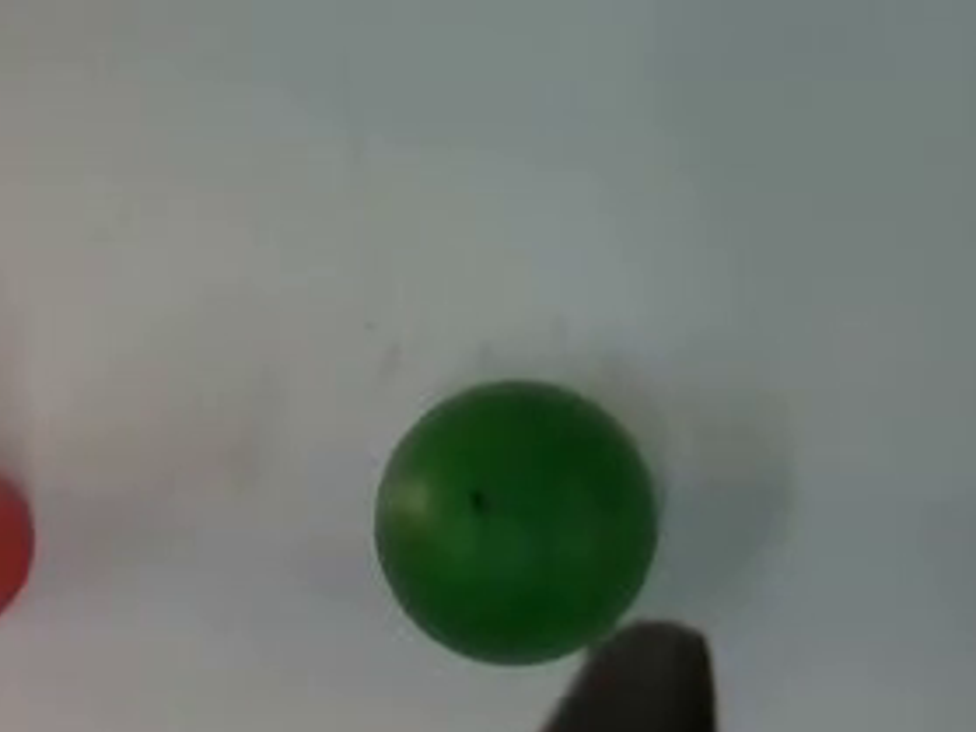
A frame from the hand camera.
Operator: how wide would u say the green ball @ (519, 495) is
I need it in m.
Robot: It's about 0.043 metres across.
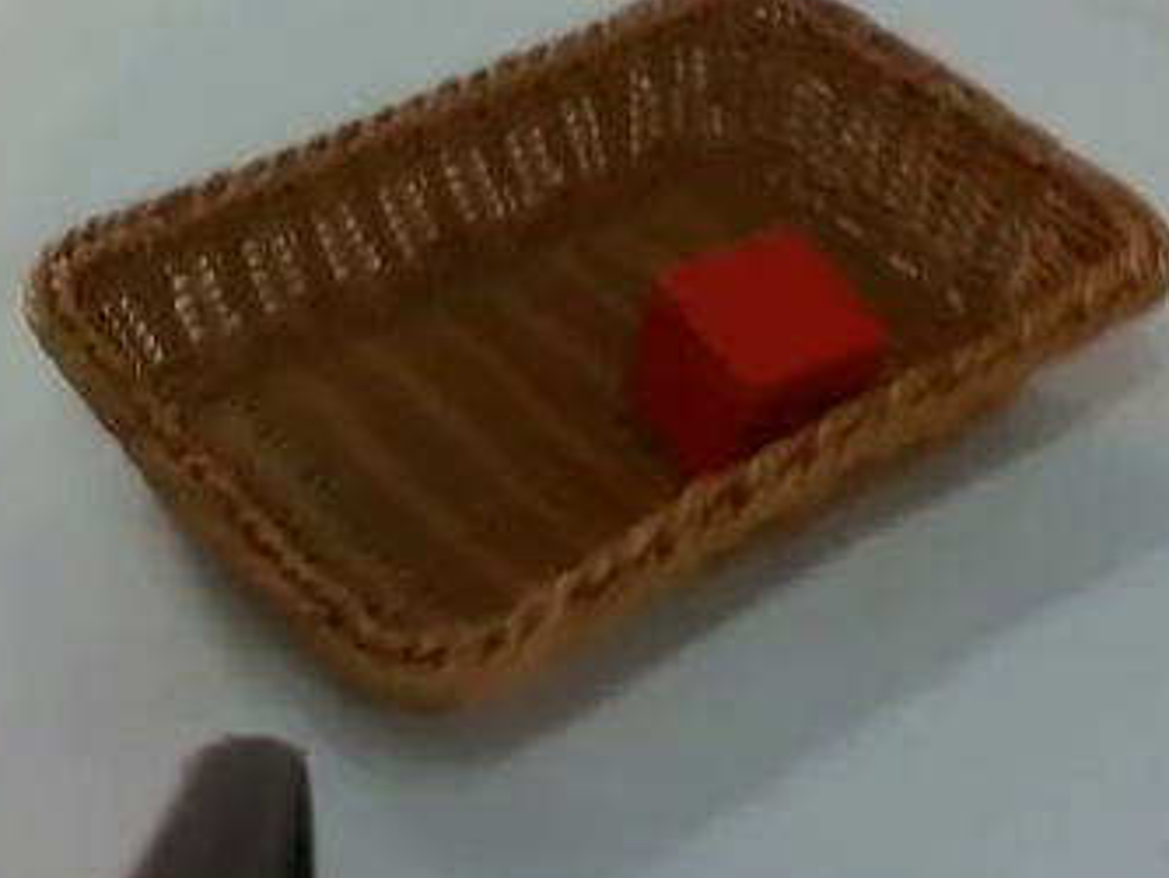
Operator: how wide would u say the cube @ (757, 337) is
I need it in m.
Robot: It's about 0.068 metres across.
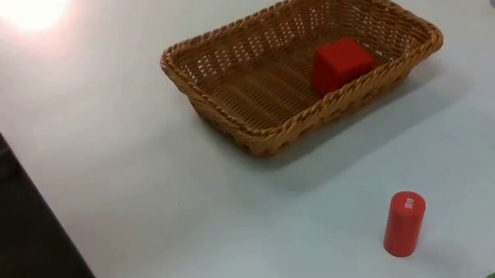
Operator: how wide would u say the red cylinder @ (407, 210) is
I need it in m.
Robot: It's about 0.028 metres across.
